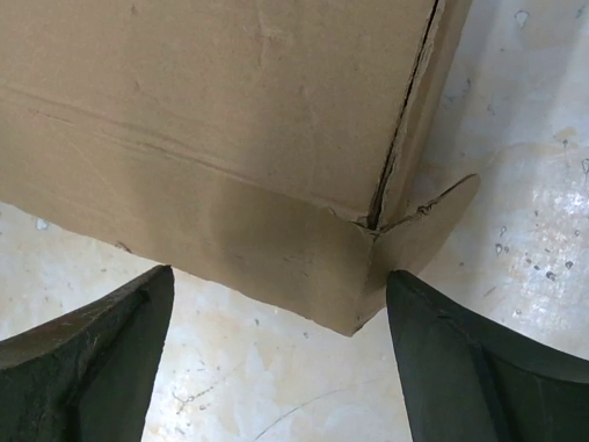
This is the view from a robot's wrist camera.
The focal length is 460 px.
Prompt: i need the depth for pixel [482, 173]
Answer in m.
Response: 0.173 m.

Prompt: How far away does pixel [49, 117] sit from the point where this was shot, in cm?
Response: 15.9 cm.

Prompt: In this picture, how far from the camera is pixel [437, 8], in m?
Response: 0.109 m.

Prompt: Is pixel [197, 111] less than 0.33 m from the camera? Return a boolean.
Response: True

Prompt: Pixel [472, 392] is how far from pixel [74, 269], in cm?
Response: 22.9 cm.

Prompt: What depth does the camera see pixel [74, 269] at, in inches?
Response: 9.9 in.

